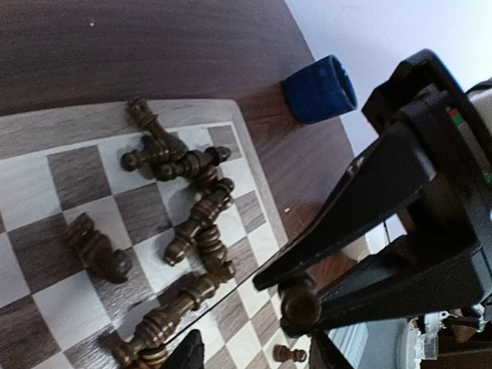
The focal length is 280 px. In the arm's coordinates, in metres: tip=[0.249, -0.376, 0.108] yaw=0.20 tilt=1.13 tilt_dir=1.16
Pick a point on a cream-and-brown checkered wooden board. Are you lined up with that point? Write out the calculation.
Cream-and-brown checkered wooden board: pixel (55, 319)
Spot straight below the gripper: (171, 332)
Gap right in the picture ≈ -0.056 m
Gap up in the picture ≈ -0.001 m
Picture right, in the arm's axes = (cos(yaw), sin(yaw)) = (cos(0.20), sin(0.20)) = (0.980, 0.199)
Picture up, in the arm's axes = (-sin(yaw), cos(yaw)) = (-0.199, 0.980)
Move = gap right × picture right + gap up × picture up = -0.056 × (0.980, 0.199) + (-0.001) × (-0.199, 0.980) = (-0.055, -0.012) m
New position = tip + move = (0.249, -0.376) + (-0.055, -0.012) = (0.194, -0.388) m
Distance to move = √((-0.055)² + (-0.012)²) = 0.056 m
Lined up (within 0.02 m)? 0.056 ≥ 0.02, so no
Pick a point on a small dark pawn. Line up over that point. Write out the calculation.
Small dark pawn: pixel (109, 263)
Spot straight below the gripper: (171, 332)
Gap right in the picture ≈ -0.037 m
Gap up in the picture ≈ 0.030 m
Picture right, in the arm's axes = (cos(yaw), sin(yaw)) = (cos(0.20), sin(0.20)) = (0.980, 0.199)
Picture up, in the arm's axes = (-sin(yaw), cos(yaw)) = (-0.199, 0.980)
Move = gap right × picture right + gap up × picture up = -0.037 × (0.980, 0.199) + 0.030 × (-0.199, 0.980) = (-0.042, 0.022) m
New position = tip + move = (0.249, -0.376) + (-0.042, 0.022) = (0.207, -0.354) m
Distance to move = √((-0.042)² + 0.022²) = 0.047 m
Lined up before moving (within 0.02 m)? 0.047 ≥ 0.02, so no
